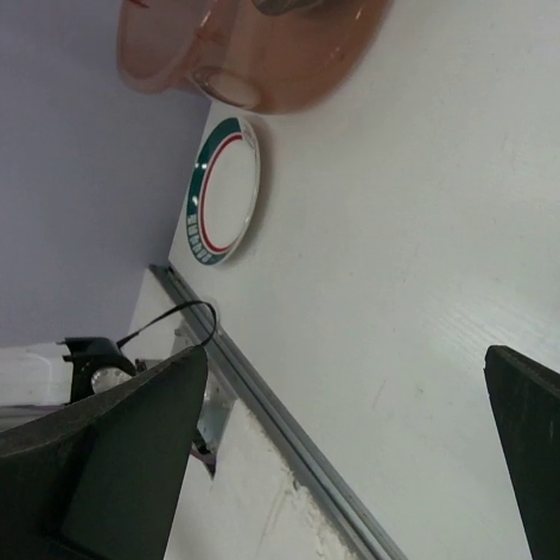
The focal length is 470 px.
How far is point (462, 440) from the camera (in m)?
0.324
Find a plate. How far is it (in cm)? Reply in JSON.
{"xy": [223, 186], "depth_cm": 63.6}
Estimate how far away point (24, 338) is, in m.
0.758
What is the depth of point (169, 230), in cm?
81.5
